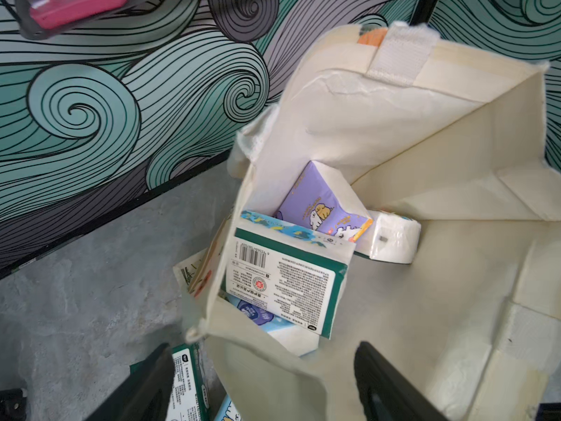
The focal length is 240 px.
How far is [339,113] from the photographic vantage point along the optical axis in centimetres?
19.3

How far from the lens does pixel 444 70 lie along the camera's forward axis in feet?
0.57

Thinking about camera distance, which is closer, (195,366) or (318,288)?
(318,288)

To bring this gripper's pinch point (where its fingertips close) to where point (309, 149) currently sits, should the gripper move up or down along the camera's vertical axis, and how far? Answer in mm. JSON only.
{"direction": "up", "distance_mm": 103}

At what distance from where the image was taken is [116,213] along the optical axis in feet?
1.62

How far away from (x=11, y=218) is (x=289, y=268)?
1.729 feet

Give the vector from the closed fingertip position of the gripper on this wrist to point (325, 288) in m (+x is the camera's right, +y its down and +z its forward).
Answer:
(0.041, 0.005, 0.093)

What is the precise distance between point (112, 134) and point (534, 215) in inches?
21.38

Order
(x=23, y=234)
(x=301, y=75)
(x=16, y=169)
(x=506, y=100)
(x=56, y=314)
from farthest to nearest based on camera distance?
(x=23, y=234), (x=56, y=314), (x=16, y=169), (x=506, y=100), (x=301, y=75)

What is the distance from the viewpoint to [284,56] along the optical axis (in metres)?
0.49

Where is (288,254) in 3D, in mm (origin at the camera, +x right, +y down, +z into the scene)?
(6, 35, 196)

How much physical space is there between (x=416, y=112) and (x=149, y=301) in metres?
0.45

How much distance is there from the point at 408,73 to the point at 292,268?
0.15 metres

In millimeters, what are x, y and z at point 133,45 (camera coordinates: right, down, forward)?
(-218, -228, 337)

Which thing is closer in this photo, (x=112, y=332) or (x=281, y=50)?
(x=112, y=332)

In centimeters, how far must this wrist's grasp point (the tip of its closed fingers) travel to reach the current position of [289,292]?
10.4

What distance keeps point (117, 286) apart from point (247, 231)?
35.9 cm

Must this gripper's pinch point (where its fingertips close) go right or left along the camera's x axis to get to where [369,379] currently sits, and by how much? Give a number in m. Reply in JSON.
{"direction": "right", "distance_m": 0.037}

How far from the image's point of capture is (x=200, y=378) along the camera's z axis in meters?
0.32

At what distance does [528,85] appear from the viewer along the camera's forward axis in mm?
176

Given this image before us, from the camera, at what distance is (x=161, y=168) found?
1.648ft

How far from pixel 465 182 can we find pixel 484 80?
2.71 inches

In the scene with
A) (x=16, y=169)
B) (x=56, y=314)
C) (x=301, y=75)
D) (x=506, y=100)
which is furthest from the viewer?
(x=56, y=314)

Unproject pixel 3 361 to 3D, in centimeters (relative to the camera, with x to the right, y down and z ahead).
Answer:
(-46.2, 23.5, 35.3)

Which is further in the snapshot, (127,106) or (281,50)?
(281,50)

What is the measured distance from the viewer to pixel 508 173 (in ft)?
0.57

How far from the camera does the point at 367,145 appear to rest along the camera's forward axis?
248 mm
